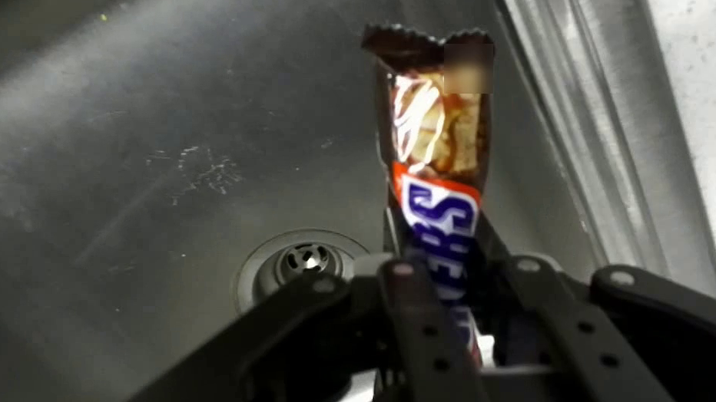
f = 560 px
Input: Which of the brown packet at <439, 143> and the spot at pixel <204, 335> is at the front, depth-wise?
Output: The brown packet at <439, 143>
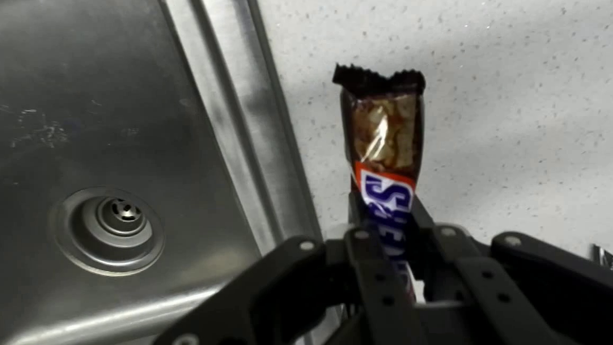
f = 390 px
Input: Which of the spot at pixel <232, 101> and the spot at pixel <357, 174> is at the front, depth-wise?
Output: The spot at pixel <357, 174>
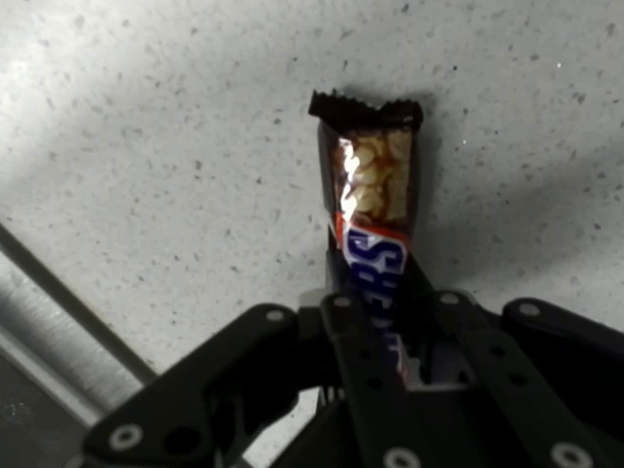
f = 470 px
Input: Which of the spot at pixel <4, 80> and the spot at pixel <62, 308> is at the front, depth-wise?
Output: The spot at pixel <4, 80>
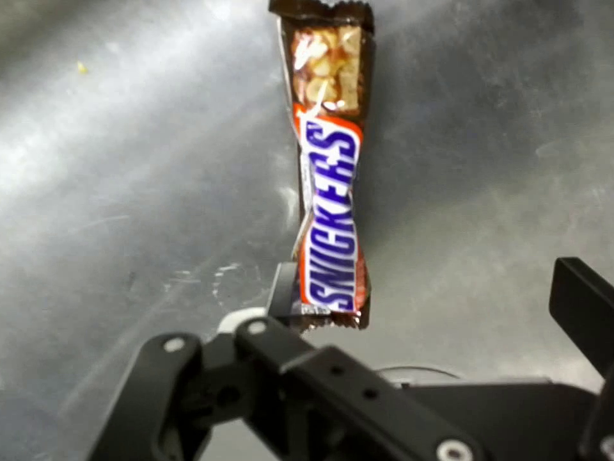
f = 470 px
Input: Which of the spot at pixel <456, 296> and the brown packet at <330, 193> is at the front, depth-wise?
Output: The brown packet at <330, 193>
